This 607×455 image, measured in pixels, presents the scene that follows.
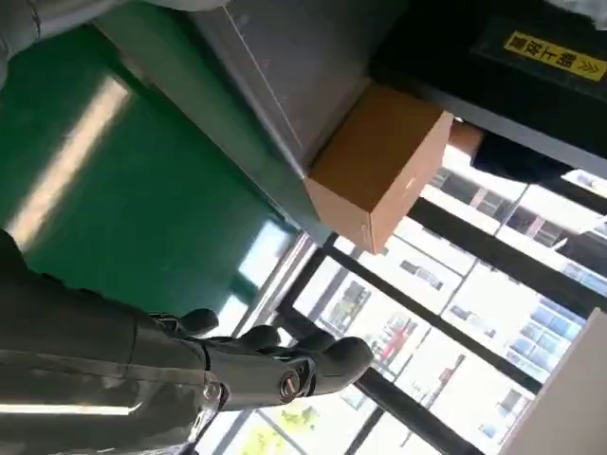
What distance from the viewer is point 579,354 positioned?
2002 mm

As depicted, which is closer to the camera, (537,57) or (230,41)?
(230,41)

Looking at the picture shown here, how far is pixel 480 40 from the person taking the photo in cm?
45.3

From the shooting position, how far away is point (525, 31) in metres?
0.442

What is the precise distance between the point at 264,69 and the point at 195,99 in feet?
0.199

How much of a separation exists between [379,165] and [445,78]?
0.119 metres

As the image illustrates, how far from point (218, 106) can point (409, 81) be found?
23.5 centimetres

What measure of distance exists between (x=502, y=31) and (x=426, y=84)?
0.090 m

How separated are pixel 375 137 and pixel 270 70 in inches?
8.50

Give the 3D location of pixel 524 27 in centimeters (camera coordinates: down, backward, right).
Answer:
(-20.7, -44.4, 22.6)

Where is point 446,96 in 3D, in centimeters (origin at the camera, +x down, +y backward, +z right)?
(-14.1, -45.6, 15.2)

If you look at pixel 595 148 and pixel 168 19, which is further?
pixel 595 148

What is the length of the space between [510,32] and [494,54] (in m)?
0.028

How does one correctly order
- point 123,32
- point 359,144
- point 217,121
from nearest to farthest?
1. point 123,32
2. point 217,121
3. point 359,144

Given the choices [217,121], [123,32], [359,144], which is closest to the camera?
[123,32]

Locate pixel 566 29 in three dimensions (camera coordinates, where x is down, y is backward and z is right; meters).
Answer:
(-0.197, -0.432, 0.260)

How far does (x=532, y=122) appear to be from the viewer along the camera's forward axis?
42.2 centimetres

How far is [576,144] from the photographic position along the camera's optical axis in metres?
0.407

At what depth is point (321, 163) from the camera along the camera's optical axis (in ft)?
1.713

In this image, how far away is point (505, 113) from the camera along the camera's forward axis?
16.94 inches

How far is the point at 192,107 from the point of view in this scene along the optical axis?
333mm

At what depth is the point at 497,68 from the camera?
0.442 metres

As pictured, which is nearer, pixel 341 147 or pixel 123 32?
pixel 123 32
